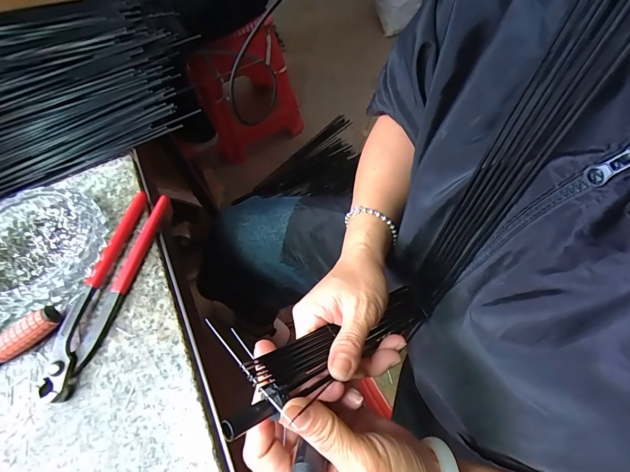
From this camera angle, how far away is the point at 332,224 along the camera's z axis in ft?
1.549

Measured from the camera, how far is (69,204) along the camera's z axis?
13.16 inches

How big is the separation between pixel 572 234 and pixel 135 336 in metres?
0.327

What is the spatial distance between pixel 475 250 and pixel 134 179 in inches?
14.10

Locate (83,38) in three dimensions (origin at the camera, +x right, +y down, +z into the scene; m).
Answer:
(-0.318, -0.272, 0.447)

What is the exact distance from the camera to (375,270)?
0.260 metres

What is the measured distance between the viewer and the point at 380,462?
0.170 meters

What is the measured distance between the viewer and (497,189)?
0.699ft

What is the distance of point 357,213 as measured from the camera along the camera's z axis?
1.020 ft

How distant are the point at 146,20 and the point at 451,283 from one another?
562mm

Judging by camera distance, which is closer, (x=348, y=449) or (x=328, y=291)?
(x=348, y=449)

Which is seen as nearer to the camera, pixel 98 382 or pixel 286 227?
pixel 98 382

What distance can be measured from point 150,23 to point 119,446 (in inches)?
21.71

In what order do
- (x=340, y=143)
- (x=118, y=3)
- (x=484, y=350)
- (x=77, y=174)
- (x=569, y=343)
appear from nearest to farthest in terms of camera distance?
1. (x=569, y=343)
2. (x=484, y=350)
3. (x=77, y=174)
4. (x=118, y=3)
5. (x=340, y=143)

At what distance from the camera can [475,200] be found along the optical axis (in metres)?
0.232

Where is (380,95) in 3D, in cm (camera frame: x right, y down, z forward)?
(6.9, -14.7, 34.0)

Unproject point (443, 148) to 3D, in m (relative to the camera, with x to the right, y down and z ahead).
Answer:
(0.094, -0.064, 0.238)

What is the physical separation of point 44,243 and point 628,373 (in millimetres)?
451

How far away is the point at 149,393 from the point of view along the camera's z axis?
10.38 inches

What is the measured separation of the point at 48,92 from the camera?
42.0 cm

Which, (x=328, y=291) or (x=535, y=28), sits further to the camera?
(x=328, y=291)

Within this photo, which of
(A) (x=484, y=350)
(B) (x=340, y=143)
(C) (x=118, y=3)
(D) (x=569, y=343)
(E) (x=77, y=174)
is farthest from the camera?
(B) (x=340, y=143)

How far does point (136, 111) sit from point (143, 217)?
163 millimetres
